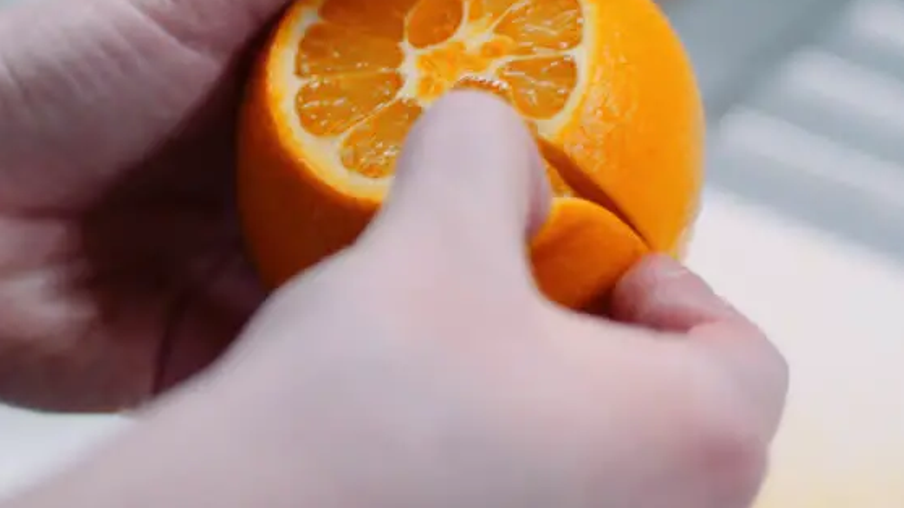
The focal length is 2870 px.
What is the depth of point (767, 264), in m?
0.548
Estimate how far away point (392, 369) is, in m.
0.393
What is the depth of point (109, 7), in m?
0.528
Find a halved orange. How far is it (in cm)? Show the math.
Pixel: (503, 49)
Edges: (245, 107), (702, 99)
Size in the image = sqrt((702 - 245)^2 + (107 - 99)^2) = 457 px
True size ≈ 7.6 cm
Distance from the camera = focal length * true size / size in the image = 2870 * 7.6 / 457 = 47.7 cm
